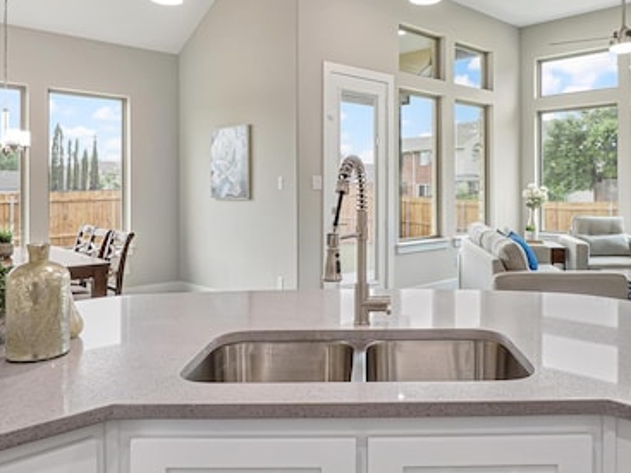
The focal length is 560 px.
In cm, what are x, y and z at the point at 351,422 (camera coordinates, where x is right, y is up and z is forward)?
(7, -33, 101)

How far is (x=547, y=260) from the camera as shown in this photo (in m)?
5.69

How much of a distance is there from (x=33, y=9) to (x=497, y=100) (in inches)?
213

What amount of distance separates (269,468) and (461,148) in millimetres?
6422

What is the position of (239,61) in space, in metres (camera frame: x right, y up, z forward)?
(-0.76, 1.80, 5.72)

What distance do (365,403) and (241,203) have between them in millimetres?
4857

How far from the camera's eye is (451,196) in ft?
21.9

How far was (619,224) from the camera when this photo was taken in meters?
6.37

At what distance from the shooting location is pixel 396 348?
1.52 meters

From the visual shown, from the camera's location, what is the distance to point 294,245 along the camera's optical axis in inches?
201

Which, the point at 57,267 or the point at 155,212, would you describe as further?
the point at 155,212

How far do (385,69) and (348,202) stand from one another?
1484 millimetres

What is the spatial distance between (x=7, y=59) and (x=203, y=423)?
19.5 ft

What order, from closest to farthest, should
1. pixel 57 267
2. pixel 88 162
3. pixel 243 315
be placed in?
pixel 57 267 < pixel 243 315 < pixel 88 162

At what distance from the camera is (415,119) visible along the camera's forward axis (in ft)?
20.8

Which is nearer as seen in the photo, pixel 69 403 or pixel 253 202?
pixel 69 403

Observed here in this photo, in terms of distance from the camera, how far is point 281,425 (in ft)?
3.36

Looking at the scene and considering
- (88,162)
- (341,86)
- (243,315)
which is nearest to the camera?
(243,315)

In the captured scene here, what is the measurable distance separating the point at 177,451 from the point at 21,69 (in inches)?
234

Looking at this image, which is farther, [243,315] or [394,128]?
[394,128]

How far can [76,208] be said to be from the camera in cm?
639

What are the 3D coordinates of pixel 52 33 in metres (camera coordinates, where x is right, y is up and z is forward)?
(-2.71, 2.12, 6.01)

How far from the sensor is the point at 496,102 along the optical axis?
718cm
